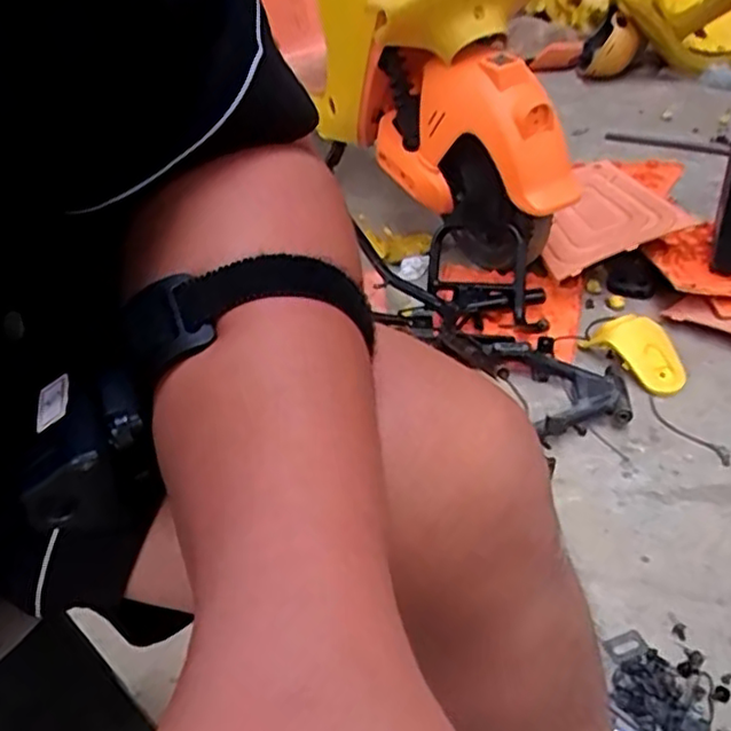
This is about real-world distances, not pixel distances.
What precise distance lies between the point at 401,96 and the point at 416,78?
0.055 meters

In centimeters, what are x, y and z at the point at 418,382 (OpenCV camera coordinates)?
(2.3, 0.7, 30.0)

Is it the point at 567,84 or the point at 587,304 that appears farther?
the point at 567,84

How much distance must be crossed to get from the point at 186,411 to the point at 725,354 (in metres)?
1.104

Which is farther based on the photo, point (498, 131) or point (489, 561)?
point (498, 131)

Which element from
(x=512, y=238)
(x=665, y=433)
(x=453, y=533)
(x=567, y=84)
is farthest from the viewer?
(x=567, y=84)

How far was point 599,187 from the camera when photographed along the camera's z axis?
51.40 inches

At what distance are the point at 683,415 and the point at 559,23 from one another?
1630 mm

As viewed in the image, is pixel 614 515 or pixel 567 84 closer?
pixel 614 515

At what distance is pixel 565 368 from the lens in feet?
3.487

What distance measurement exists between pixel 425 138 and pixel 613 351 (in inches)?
18.57

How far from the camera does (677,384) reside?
41.97 inches

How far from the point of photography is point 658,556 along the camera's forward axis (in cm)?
83.8

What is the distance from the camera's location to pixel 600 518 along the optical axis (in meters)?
0.893

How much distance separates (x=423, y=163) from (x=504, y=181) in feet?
0.563

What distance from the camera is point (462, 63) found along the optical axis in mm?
1112

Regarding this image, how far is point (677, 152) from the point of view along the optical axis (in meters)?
1.689

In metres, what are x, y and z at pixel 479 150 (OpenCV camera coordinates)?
(0.181, -0.342, 1.127)

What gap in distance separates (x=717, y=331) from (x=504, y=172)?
0.439m

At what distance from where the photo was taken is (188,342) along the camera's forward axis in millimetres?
226

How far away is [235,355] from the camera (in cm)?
21.0

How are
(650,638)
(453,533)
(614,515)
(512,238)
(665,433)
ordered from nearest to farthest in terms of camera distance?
(453,533) < (650,638) < (614,515) < (665,433) < (512,238)

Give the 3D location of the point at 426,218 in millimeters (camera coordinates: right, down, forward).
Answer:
(122, -294, 1413)
